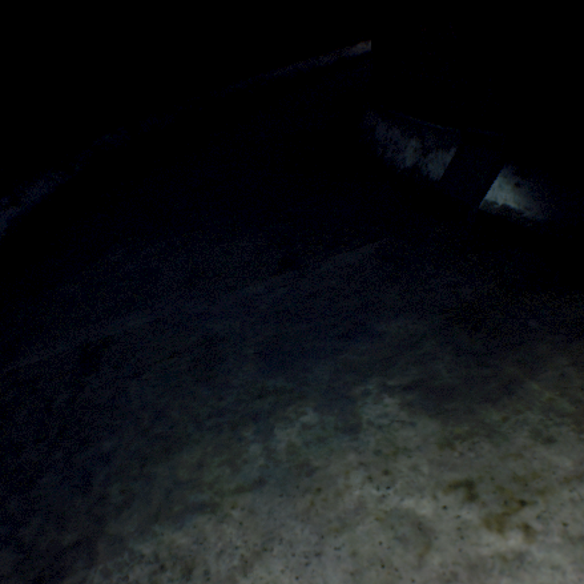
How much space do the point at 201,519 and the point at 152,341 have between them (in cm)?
48

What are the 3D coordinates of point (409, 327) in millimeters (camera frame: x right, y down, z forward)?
(223, 75, 853)

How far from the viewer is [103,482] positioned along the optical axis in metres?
0.64

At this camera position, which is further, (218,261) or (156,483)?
(218,261)

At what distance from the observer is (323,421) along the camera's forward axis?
0.69 meters

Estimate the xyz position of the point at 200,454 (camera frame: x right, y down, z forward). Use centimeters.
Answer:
(-15, 27, 66)

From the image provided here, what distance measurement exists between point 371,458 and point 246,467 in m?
0.19

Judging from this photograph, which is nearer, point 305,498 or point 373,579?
point 373,579

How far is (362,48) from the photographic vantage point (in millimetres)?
4237

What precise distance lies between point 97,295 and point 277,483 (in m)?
0.85

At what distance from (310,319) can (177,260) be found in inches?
22.4

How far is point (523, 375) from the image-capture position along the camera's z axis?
0.71 metres

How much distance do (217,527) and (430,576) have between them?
0.89ft

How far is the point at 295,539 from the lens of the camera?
20.8 inches

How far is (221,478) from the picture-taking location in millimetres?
619

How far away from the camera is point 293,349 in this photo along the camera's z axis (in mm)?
853

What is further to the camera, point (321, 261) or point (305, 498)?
point (321, 261)

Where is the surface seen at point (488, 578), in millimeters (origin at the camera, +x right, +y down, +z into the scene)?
(215, 317, 468)

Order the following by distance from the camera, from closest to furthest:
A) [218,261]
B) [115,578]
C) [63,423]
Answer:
1. [115,578]
2. [63,423]
3. [218,261]

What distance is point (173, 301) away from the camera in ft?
3.59

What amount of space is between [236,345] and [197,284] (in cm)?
32

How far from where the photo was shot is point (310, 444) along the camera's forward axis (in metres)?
0.65

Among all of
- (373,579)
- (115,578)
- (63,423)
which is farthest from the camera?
(63,423)
